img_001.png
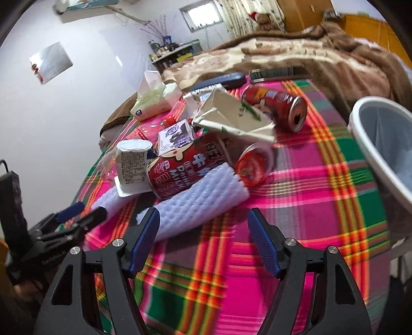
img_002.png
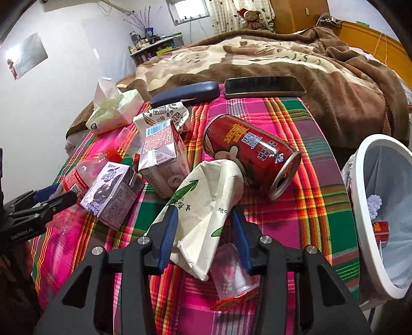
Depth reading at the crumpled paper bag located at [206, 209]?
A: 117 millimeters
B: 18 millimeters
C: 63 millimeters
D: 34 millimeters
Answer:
A
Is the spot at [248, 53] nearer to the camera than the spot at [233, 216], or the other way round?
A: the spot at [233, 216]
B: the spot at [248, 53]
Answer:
A
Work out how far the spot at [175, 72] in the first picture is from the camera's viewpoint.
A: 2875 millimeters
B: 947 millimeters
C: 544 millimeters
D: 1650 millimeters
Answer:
B
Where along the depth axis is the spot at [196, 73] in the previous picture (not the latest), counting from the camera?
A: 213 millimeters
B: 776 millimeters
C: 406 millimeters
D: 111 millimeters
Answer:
B
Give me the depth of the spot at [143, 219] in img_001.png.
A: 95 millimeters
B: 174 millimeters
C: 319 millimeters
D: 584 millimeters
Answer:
A
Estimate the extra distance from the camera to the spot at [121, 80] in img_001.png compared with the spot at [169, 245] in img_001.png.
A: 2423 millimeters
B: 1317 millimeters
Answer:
B
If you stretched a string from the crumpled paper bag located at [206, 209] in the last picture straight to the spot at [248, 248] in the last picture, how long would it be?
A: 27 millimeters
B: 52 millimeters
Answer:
B
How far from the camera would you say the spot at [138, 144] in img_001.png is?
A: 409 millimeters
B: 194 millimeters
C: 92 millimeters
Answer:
B
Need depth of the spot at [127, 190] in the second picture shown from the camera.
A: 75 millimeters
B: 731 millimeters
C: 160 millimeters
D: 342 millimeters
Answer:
C
